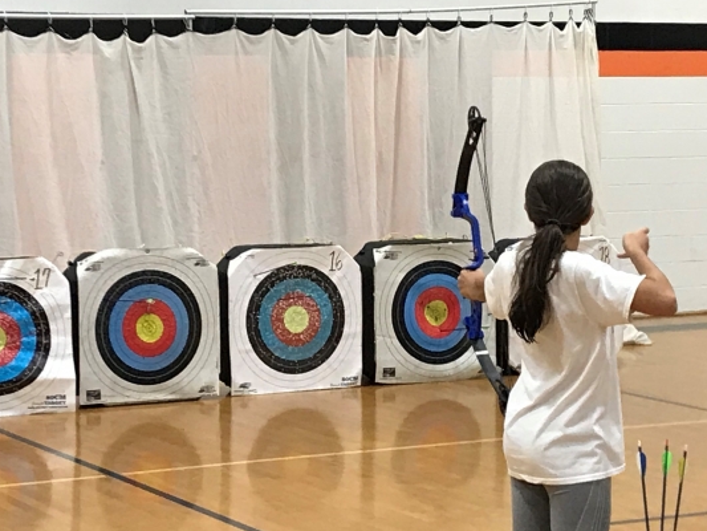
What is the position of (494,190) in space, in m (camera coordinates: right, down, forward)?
(0.86, -0.46, 9.51)

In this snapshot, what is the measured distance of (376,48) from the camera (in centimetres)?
930

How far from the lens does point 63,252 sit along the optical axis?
8.74 metres

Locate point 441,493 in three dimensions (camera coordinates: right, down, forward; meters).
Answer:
(0.33, 0.87, 5.95)

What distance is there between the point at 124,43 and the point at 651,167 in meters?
3.99

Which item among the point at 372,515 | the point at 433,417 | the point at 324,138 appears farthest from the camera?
the point at 324,138

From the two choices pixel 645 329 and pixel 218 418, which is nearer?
pixel 218 418

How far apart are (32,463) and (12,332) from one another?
1392 millimetres

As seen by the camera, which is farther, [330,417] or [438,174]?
[438,174]

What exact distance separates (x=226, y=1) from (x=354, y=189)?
1446mm

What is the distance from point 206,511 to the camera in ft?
18.8

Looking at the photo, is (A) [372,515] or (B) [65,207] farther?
(B) [65,207]

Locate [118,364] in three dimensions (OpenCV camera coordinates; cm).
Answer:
(-121, 51, 811)

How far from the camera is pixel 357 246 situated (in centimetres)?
932

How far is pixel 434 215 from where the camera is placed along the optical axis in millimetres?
9457

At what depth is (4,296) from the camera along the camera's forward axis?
7.93m

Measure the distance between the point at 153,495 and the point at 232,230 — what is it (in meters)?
3.27

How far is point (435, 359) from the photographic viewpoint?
8729mm

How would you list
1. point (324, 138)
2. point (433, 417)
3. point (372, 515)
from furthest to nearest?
point (324, 138), point (433, 417), point (372, 515)

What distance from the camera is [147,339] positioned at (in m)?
8.18

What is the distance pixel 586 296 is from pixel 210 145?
615 cm

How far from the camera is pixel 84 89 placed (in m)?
8.77

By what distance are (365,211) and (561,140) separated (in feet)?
4.33
